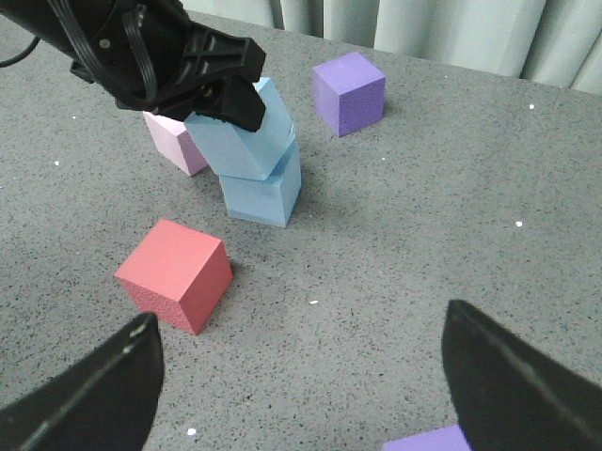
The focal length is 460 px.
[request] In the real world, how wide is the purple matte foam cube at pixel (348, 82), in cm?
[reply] 8.6 centimeters.
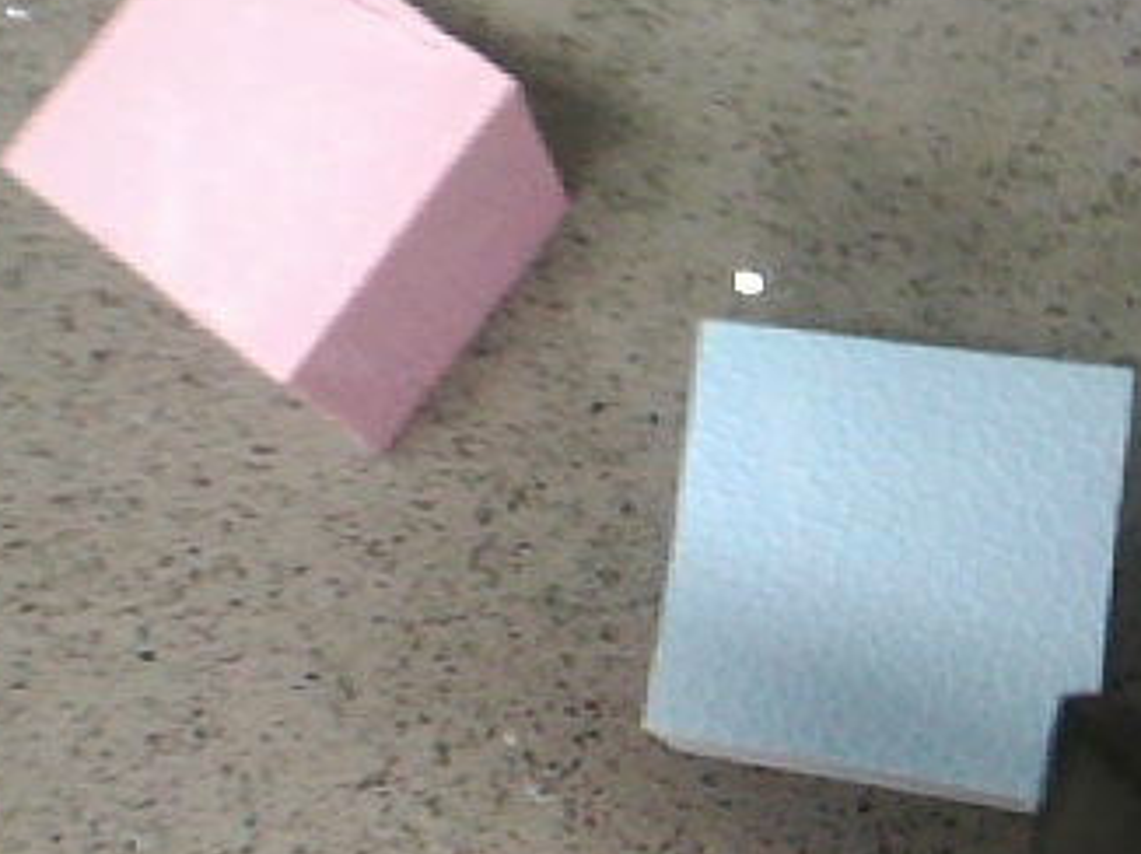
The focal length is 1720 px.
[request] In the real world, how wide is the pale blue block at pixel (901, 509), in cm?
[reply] 5.8 centimeters.
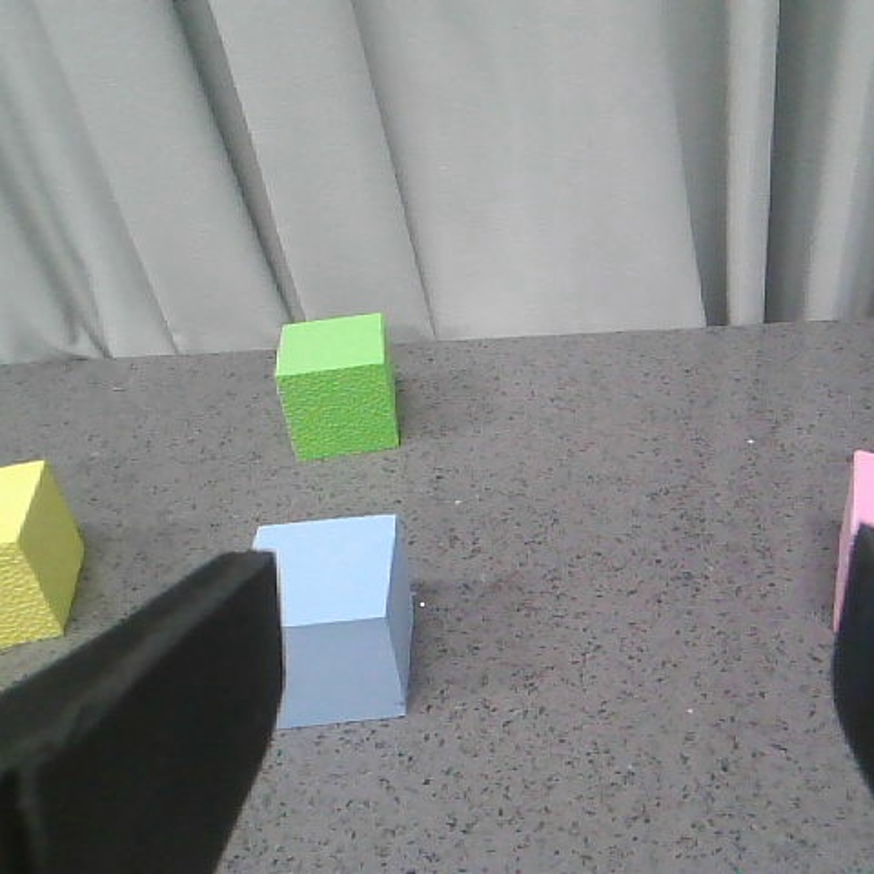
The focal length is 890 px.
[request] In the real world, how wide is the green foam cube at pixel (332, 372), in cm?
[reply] 6.3 centimeters.
